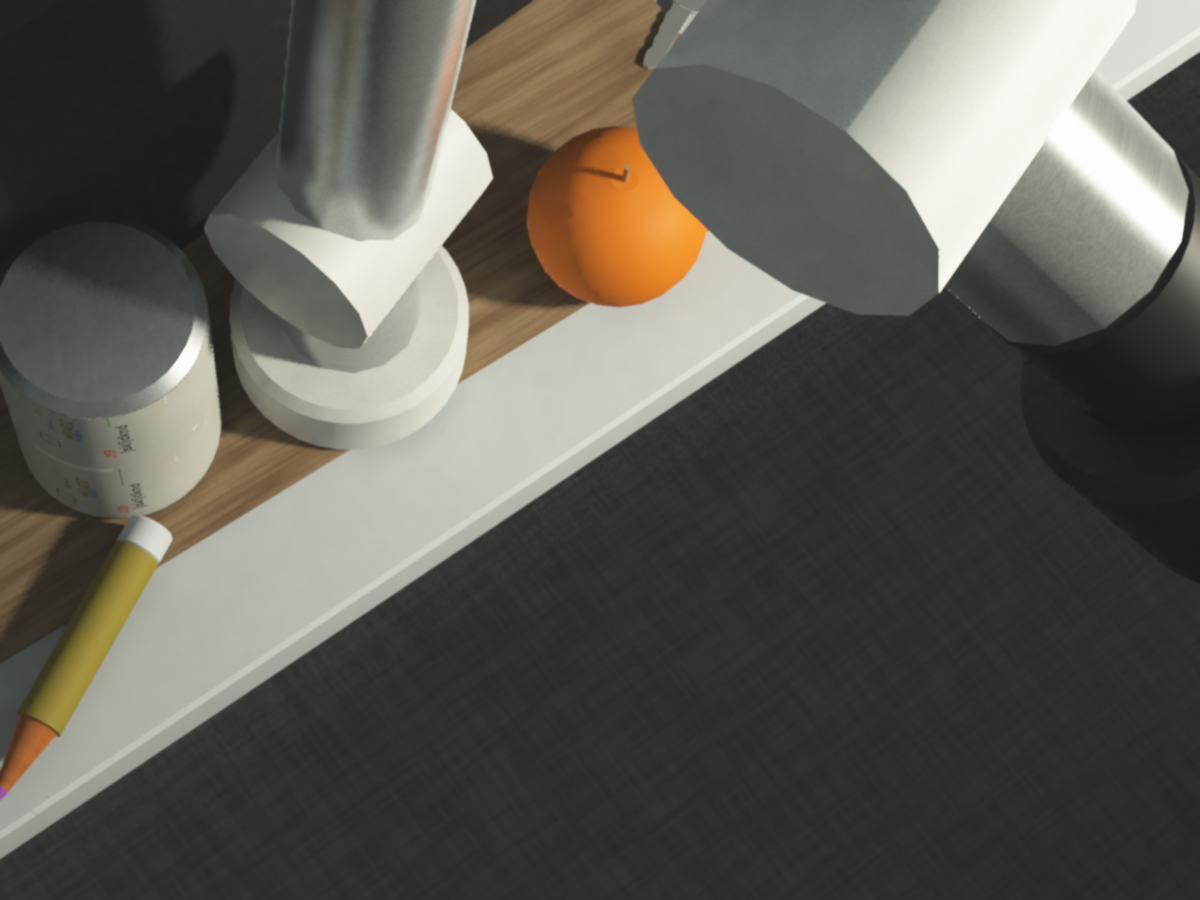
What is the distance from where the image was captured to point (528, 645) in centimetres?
181.0

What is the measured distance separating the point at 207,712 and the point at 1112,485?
49.8cm

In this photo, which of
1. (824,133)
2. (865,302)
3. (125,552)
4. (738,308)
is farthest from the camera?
(738,308)

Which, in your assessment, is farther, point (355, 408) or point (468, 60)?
point (468, 60)

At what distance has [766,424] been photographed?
1.881 meters

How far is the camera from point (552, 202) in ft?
3.289

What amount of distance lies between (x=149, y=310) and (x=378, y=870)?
0.895 metres

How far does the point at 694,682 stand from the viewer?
1.811 metres

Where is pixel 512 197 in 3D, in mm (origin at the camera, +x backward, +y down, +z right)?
(-1060, -99, -34)

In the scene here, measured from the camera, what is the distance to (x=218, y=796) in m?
1.756

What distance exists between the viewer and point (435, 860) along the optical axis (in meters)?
1.754

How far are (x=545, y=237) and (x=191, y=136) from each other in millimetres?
136

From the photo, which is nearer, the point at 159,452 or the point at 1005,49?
the point at 1005,49

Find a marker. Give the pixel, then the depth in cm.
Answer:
[84, 644], 96.4 cm

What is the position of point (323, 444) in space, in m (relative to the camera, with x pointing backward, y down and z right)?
(-1.010, -0.002, -0.103)

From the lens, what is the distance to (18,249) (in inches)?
36.15

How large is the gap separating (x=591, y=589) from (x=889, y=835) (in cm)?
25.7

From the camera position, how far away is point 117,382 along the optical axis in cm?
90.1
